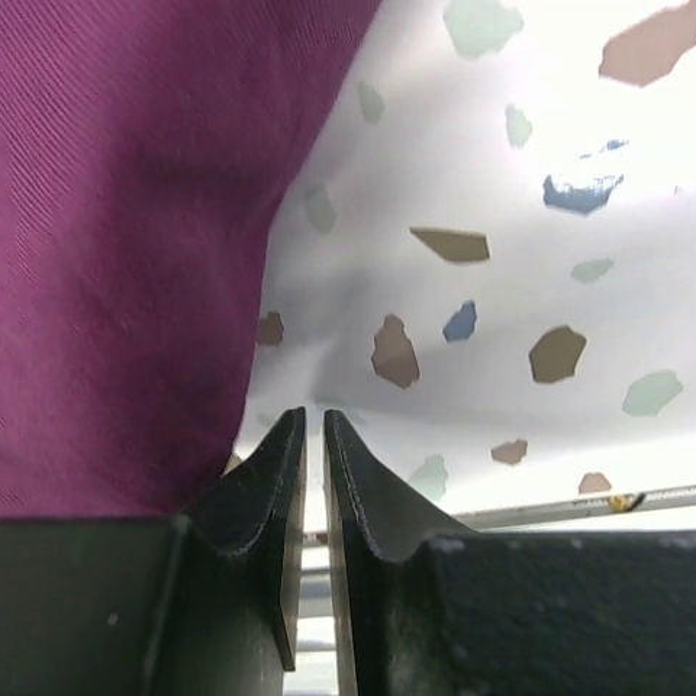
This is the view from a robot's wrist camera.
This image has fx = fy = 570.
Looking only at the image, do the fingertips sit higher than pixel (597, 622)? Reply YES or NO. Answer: YES
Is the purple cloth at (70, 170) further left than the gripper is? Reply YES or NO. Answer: YES
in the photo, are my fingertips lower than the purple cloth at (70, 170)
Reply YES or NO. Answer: YES
